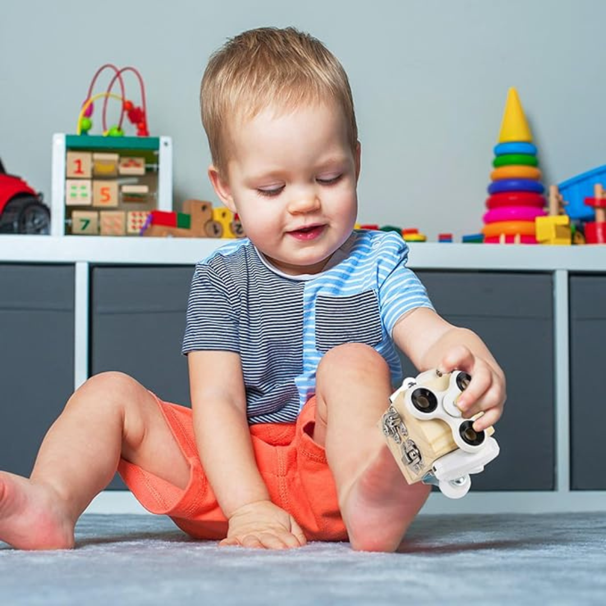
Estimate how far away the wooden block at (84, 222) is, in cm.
198.8
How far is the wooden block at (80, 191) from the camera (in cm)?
198.9
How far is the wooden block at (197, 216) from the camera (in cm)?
196.7
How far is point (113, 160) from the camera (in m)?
2.004
